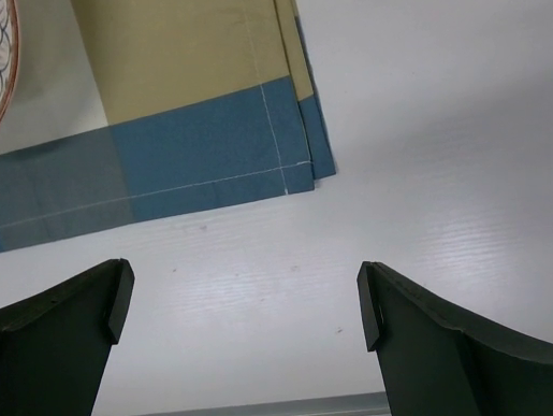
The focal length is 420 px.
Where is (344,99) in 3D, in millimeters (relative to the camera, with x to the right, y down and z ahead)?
(44, -72, 281)

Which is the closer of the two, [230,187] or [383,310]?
[383,310]

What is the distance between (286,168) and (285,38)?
3.37 inches

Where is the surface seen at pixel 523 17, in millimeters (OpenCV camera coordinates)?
(145, -111, 252)

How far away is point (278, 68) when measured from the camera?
281 mm

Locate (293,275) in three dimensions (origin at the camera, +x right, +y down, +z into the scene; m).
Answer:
(0.013, 0.052, 0.324)

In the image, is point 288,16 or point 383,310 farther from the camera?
point 288,16

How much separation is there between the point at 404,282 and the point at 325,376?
25.1cm

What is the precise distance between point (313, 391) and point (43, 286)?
0.256 metres

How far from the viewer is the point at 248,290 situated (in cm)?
33.4

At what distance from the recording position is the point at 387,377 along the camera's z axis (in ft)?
0.411

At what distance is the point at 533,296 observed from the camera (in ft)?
0.971

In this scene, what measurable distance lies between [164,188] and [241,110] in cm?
8.5

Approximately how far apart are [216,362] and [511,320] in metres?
0.233

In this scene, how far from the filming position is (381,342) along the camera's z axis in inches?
5.12

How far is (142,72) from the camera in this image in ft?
0.977

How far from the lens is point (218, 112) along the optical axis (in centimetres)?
29.6

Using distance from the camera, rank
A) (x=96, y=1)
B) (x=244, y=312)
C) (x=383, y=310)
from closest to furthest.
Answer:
(x=383, y=310), (x=96, y=1), (x=244, y=312)

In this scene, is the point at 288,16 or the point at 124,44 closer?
the point at 288,16

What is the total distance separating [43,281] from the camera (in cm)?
36.7

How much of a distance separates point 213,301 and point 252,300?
0.034 metres

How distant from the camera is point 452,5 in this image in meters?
0.257

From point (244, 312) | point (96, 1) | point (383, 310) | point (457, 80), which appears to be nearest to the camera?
point (383, 310)
